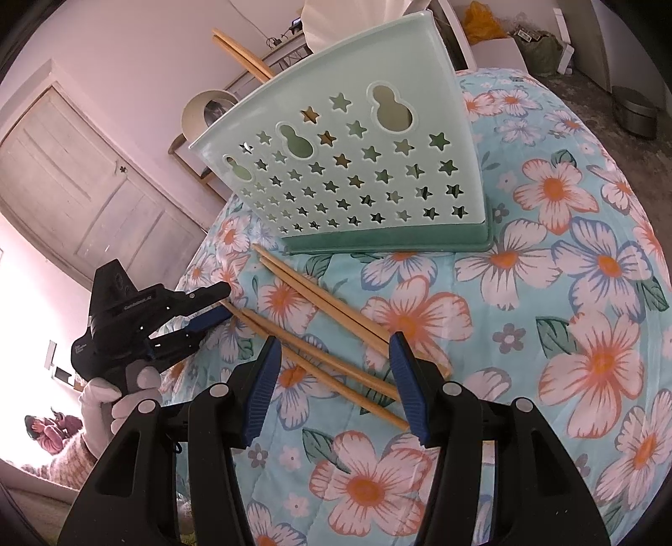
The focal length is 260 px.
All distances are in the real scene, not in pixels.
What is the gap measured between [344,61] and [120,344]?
0.243 meters

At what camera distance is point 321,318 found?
0.587 ft

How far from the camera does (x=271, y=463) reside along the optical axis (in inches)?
5.31

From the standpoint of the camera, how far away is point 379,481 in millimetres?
102

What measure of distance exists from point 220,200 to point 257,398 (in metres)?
1.690

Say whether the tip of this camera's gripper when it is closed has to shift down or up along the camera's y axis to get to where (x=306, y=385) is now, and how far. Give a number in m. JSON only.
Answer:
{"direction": "down", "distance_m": 0.032}

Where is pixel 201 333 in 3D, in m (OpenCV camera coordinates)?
(-0.135, 0.058, 0.239)

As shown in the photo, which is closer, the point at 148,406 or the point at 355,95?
the point at 148,406

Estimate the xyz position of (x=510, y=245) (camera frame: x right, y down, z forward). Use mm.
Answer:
(110, -20, 131)

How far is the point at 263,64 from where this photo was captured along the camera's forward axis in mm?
141

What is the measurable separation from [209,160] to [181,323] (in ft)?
0.689

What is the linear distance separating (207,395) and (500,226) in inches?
7.19

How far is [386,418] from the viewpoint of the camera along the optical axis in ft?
0.395

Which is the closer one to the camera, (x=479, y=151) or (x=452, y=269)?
(x=452, y=269)

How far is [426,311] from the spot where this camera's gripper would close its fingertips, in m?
0.058

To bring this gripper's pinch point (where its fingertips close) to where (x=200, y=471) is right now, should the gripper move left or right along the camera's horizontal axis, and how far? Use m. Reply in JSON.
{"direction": "left", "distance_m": 0.033}

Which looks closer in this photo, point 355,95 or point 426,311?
point 355,95

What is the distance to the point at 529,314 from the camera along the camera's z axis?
0.107 metres

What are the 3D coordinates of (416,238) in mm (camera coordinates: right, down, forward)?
(56, -26, 164)

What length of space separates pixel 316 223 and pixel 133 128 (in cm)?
177.5

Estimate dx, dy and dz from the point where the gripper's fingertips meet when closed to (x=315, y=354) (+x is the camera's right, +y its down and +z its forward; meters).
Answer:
(-0.012, 0.014, 0.035)

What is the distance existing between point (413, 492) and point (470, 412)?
0.071 m

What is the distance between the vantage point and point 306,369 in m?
0.160

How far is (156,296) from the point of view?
0.175 metres

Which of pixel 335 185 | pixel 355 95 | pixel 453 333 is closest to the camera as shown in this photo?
pixel 355 95

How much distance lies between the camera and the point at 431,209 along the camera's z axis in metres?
0.141

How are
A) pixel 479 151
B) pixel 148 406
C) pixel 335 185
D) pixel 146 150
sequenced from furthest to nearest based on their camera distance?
pixel 146 150 > pixel 479 151 > pixel 335 185 > pixel 148 406
